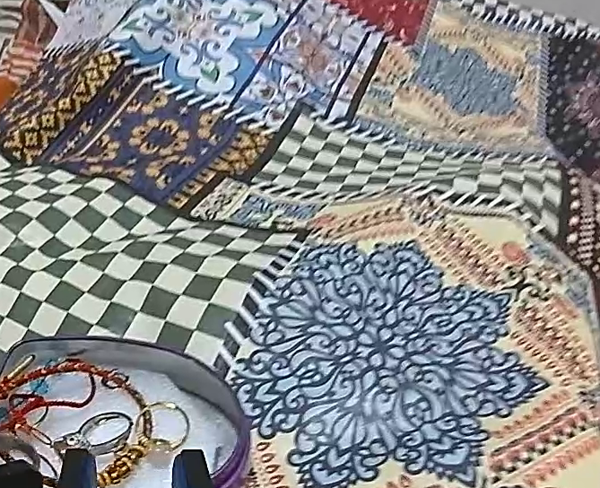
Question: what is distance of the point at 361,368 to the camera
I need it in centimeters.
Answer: 22.0 cm.

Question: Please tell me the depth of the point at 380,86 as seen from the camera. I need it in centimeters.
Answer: 47.7 cm.

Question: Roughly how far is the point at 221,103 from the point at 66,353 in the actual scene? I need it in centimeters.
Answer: 26.5 cm.

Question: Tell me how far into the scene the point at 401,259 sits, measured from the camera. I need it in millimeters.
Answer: 271 mm.

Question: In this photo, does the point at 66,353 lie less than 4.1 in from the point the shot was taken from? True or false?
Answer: False.

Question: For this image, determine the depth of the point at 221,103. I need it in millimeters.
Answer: 412 mm.

